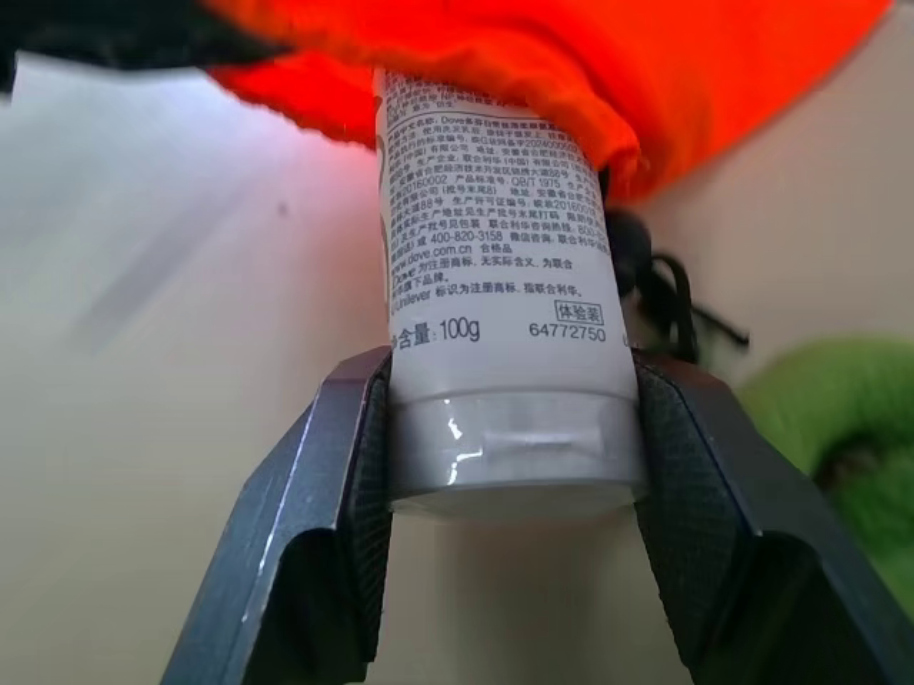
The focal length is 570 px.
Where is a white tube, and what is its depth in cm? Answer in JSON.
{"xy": [516, 391], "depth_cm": 7.6}
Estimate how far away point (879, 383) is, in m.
0.091
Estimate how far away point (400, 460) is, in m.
0.077
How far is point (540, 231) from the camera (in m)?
0.089
